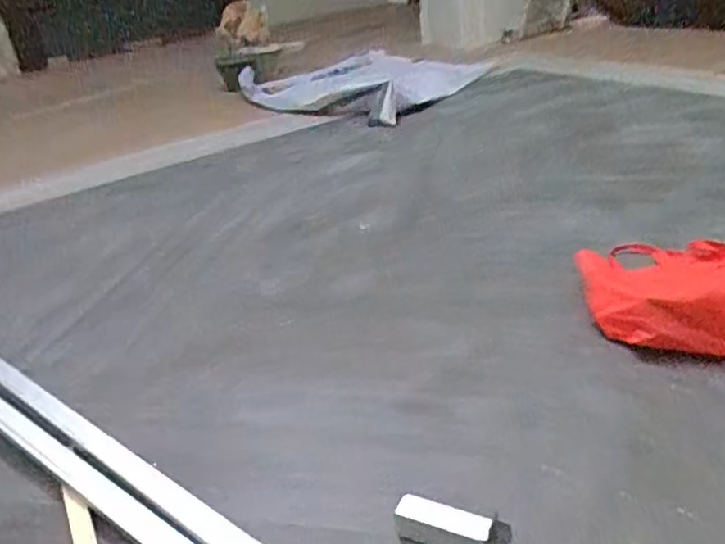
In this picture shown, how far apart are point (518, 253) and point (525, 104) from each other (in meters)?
1.094

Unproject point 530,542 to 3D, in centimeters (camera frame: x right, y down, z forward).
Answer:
(20.8, 33.6, 78.0)

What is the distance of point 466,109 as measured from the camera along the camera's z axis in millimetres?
2345

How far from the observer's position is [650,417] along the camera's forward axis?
37.20 inches

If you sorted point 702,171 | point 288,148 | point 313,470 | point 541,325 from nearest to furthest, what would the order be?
point 313,470 < point 541,325 < point 702,171 < point 288,148

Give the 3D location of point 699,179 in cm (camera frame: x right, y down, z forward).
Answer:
(86.1, -23.6, 160.1)

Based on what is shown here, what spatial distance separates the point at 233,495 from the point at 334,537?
0.549 ft

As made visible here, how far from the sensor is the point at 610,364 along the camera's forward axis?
1.052 metres

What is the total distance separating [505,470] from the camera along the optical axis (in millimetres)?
893

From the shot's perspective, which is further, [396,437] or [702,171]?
[702,171]

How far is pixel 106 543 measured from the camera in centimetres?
85.3

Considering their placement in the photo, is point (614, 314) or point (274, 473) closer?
point (274, 473)

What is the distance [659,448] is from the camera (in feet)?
2.935

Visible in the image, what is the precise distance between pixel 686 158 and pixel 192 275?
1.310 m

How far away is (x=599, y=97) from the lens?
2340mm

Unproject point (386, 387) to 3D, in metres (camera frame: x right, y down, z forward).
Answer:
(0.039, 0.189, 1.028)

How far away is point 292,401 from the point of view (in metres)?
1.024

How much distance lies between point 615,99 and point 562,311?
57.57 inches

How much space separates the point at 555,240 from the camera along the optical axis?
1.469 metres

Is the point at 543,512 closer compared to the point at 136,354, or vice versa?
the point at 543,512

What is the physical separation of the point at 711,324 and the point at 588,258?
295 mm

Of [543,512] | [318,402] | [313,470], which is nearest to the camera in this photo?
[543,512]

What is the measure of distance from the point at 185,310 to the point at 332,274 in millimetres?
337
